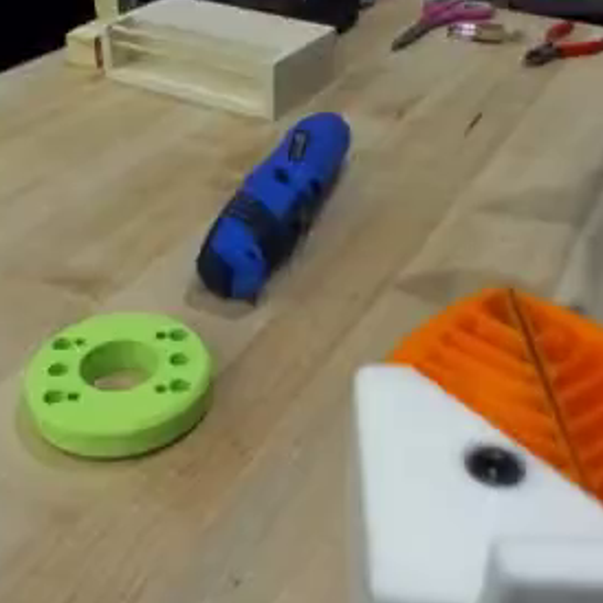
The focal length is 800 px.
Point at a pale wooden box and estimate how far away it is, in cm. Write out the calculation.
Pixel: (243, 60)
Endpoints: (106, 33), (328, 79)
Span in the image = sqrt((328 - 106)^2 + (79 - 33)^2) = 227 px
Real span: about 21.0 cm
Depth = focal length * real span / span in the image = 800 * 21.0 / 227 = 74.0 cm
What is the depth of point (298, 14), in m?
0.774
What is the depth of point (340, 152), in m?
0.570
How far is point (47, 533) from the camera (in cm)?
33.3
